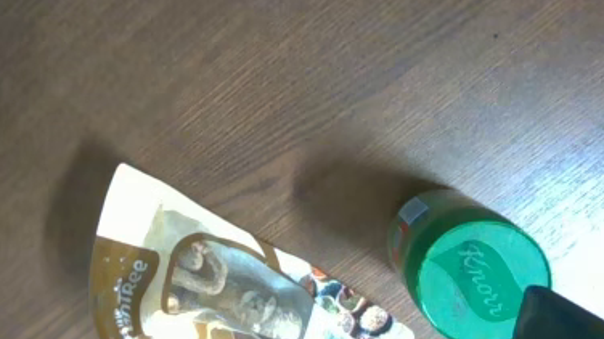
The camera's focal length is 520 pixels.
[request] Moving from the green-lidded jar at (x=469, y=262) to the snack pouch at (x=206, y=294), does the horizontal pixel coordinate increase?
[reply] No.
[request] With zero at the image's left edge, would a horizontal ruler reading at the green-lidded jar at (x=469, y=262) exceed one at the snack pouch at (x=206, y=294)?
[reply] Yes.
